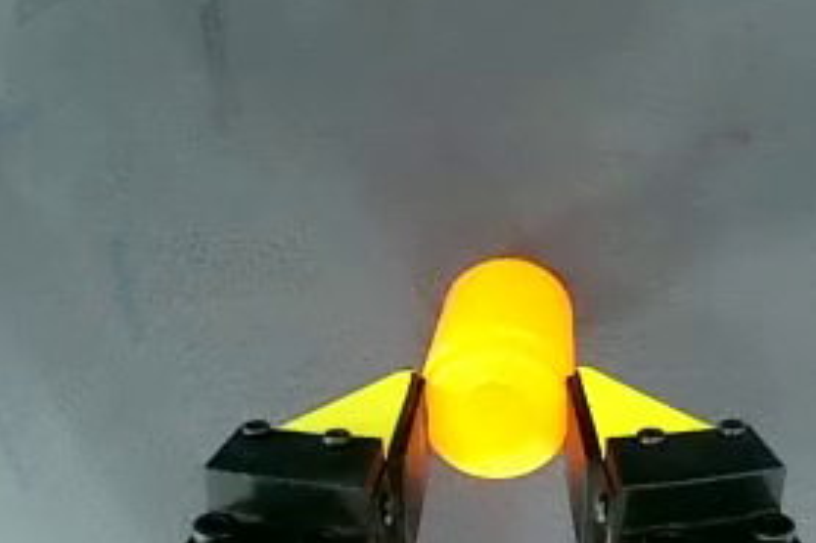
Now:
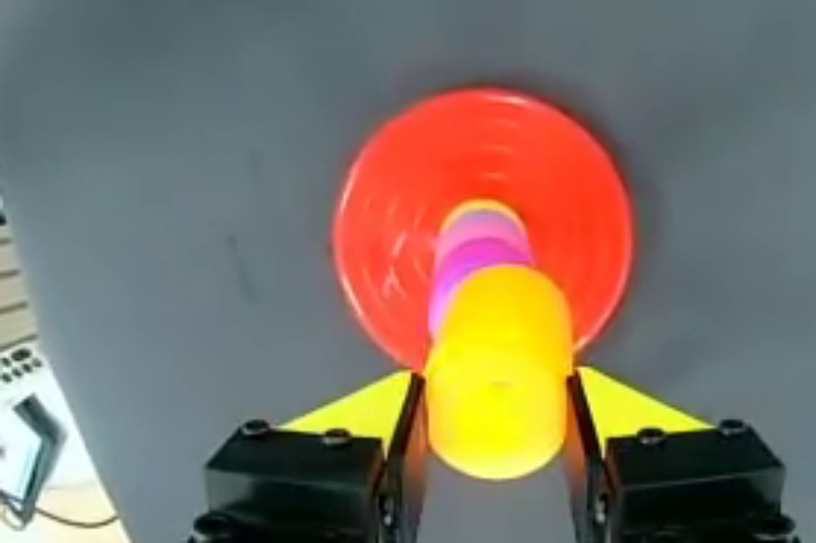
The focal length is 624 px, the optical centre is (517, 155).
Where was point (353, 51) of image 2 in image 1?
[179, 483]
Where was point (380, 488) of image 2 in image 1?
on the gripper
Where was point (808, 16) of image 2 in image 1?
out of view
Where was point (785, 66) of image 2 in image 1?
out of view
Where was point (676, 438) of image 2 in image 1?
on the gripper
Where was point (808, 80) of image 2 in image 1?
out of view
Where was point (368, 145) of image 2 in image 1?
out of view
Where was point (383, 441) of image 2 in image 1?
on the gripper
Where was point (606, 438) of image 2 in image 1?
on the gripper
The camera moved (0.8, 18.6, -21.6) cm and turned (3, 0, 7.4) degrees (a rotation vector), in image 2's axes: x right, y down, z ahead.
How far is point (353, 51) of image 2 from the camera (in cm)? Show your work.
Same point in image 1: (179, 483)
Lens distortion: too large to triangulate
Depth by eye ≈ 36.3 cm
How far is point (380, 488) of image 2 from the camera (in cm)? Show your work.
Same point in image 1: it moves with the camera, so can't triangulate
Depth by eye ≈ 9.0 cm
